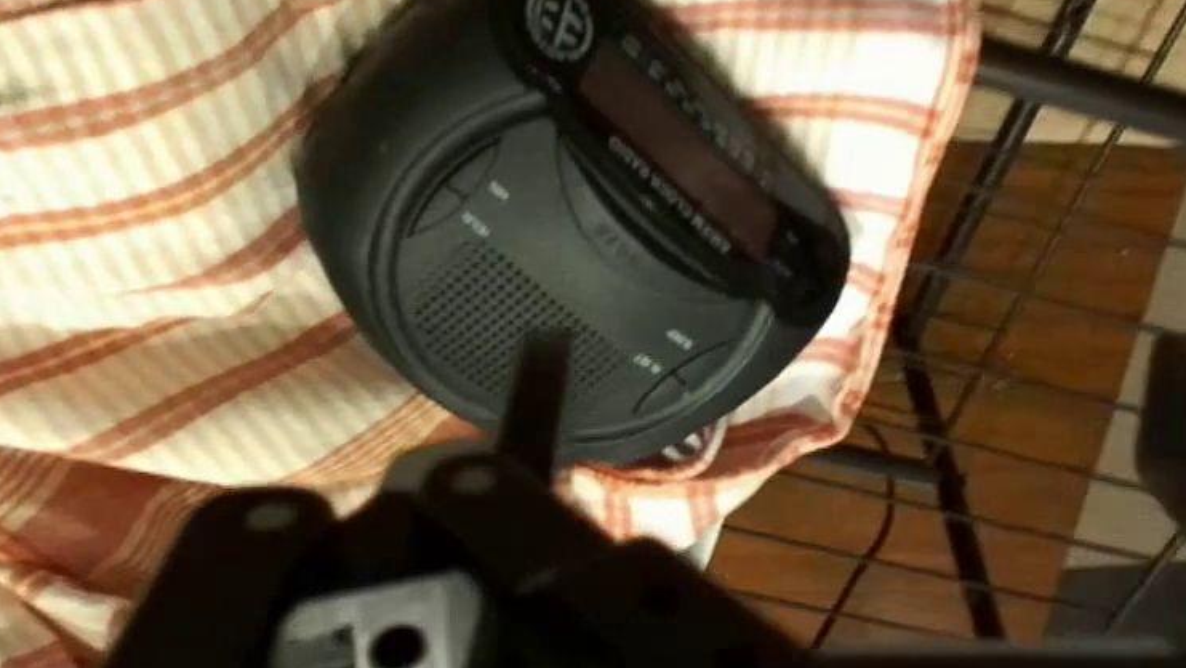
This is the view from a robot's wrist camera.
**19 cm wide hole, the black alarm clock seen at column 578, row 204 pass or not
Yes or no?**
Yes

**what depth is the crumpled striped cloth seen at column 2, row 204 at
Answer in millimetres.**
263 mm

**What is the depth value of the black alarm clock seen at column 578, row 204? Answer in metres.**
0.280 m

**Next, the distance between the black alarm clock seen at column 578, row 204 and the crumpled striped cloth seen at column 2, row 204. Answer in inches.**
5.1 in

